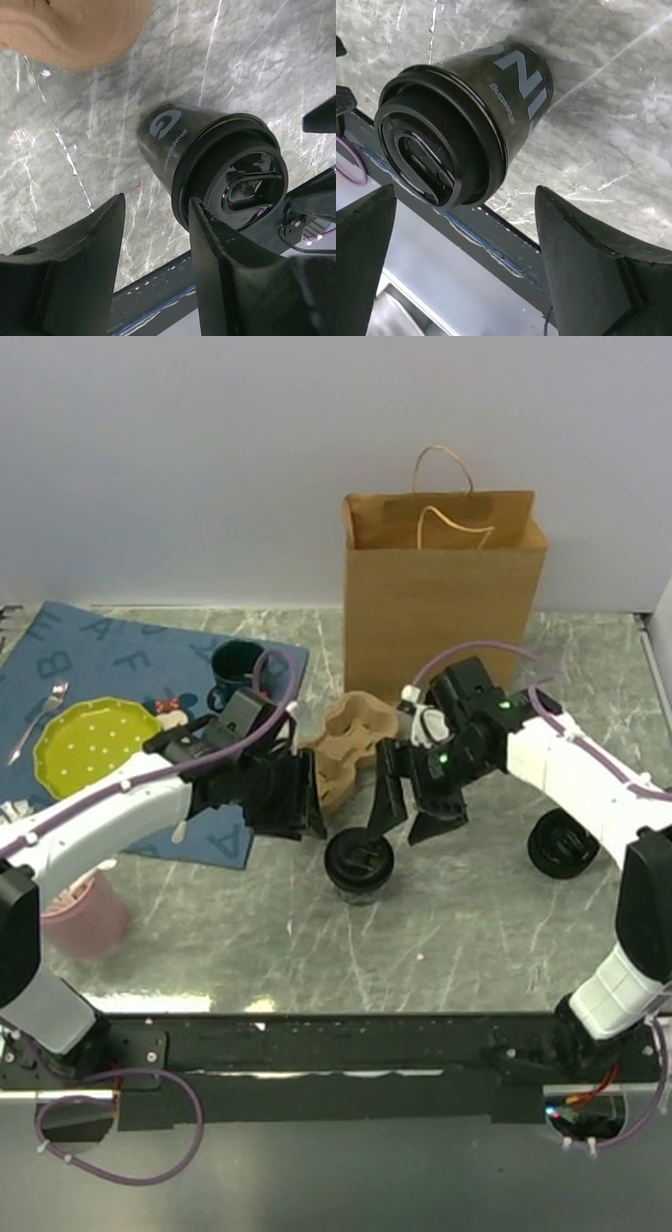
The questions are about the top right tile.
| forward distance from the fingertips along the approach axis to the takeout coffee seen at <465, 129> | 2.6 centimetres |
